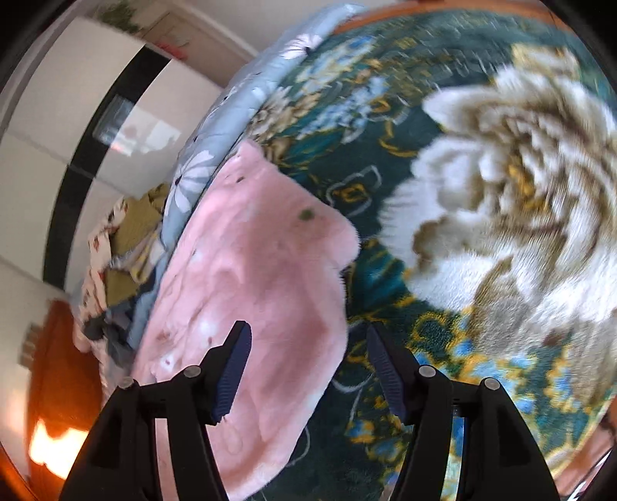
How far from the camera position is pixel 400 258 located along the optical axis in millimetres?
137

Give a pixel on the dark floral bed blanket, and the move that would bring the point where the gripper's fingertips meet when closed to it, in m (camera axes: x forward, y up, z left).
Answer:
[501, 200], offset (-0.029, 0.074, -0.112)

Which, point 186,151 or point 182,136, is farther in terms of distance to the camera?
point 182,136

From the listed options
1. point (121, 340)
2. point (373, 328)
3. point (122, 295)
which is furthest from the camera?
point (121, 340)

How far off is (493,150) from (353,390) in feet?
0.597

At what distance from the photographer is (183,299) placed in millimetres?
276

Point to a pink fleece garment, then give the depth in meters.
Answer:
(254, 278), 0.167 meters

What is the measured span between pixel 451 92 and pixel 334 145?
0.132m

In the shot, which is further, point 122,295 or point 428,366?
point 122,295

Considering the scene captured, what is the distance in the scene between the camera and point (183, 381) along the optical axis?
0.221 ft

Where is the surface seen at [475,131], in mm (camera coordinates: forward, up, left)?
(117, 96, -120)

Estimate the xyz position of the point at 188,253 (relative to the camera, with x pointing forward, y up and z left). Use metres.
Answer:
(0.329, 0.017, 0.183)

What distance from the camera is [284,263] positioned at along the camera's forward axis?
0.504ft

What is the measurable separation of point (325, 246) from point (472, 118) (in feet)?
0.498

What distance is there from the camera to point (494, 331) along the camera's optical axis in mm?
89

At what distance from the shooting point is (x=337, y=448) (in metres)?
0.118

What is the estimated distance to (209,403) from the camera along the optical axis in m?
0.063

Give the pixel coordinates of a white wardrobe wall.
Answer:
[115, 115]

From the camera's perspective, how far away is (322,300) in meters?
0.132

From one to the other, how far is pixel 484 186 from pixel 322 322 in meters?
0.129
